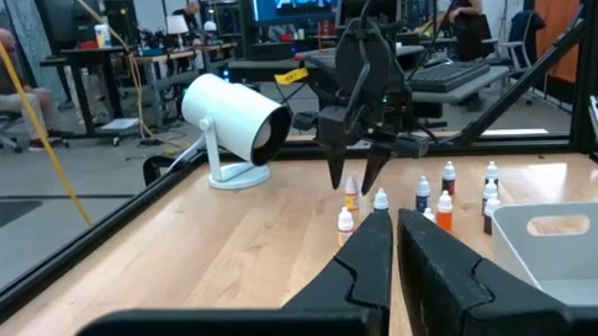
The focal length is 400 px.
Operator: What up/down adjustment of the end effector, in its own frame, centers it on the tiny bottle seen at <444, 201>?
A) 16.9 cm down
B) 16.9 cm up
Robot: A
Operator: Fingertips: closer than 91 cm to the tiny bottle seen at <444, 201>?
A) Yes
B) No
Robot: A
